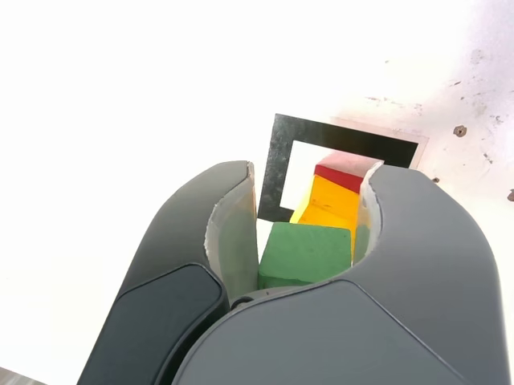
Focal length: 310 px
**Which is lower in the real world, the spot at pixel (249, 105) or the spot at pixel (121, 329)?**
the spot at pixel (249, 105)

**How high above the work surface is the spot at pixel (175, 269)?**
18.8cm

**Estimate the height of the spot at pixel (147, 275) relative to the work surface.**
19.1cm

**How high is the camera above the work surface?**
23.8cm

